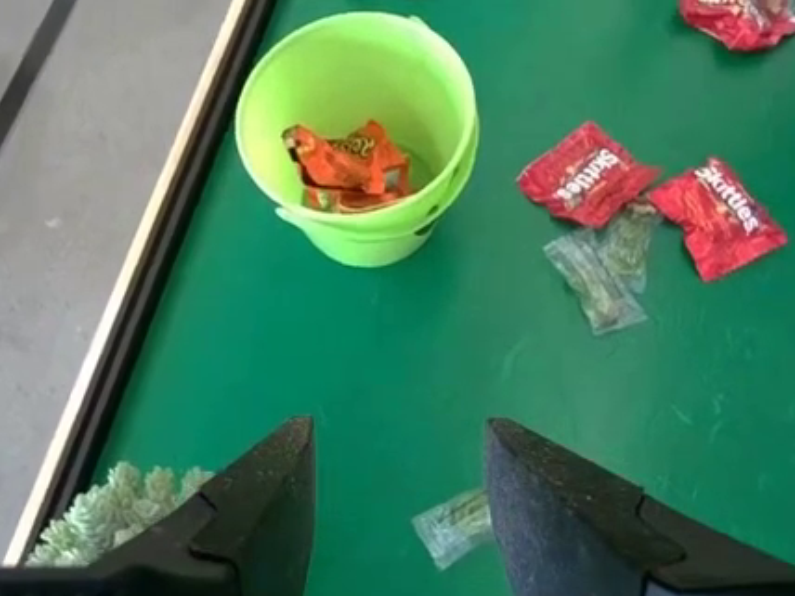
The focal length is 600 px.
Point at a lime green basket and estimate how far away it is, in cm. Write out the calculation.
Pixel: (286, 91)
Edges: (268, 51), (453, 203)
Size in pixels = √((453 - 268)² + (203 - 51)²) = 239 px
Actual size ≈ 15.4 cm
Distance from the camera = focal length · actual size / size in pixels = 600 · 15.4 / 239 = 38.7 cm
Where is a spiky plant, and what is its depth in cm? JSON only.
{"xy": [119, 509], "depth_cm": 31.8}
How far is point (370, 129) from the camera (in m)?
0.457
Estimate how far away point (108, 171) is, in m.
1.537
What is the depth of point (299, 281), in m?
0.465
